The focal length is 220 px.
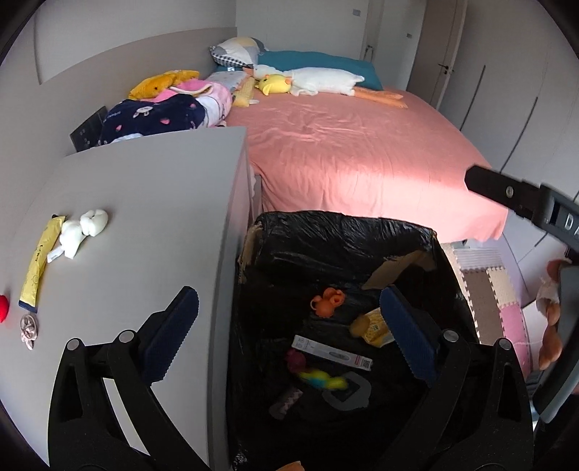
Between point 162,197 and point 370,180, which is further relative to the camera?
point 370,180

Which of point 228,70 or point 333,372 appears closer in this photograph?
point 333,372

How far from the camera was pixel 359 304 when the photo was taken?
1.516ft

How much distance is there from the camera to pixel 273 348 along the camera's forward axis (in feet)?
1.280

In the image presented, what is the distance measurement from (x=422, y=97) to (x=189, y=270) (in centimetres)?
313.0

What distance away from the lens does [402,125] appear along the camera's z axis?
3.516ft

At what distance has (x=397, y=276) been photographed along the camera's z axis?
45.1cm

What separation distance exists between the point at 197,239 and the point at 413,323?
19.1 centimetres

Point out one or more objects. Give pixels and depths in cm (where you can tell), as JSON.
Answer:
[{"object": "white crumpled tissue", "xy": [84, 230]}, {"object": "orange rubber toy", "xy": [328, 300], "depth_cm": 44.5}, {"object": "glossy black plastic bag", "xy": [336, 240], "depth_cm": 35.9}, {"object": "pale grey tabletop", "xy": [151, 203], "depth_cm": 22.5}, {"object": "yellow wrapper", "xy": [40, 262]}, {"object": "long white box", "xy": [331, 352], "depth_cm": 37.8}]

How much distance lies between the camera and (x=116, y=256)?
17.8 centimetres

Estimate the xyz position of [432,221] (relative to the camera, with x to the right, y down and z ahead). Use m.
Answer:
(0.689, -0.053, 0.929)

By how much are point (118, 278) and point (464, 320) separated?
436 mm

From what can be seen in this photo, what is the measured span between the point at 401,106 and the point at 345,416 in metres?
1.674

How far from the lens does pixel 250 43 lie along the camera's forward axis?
1.325 m

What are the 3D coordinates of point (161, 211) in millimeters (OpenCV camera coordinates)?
(-145, -23, 219)

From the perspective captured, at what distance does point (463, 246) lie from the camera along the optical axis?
3.894ft

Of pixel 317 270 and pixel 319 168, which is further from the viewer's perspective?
pixel 319 168

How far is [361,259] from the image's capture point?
15.63 inches
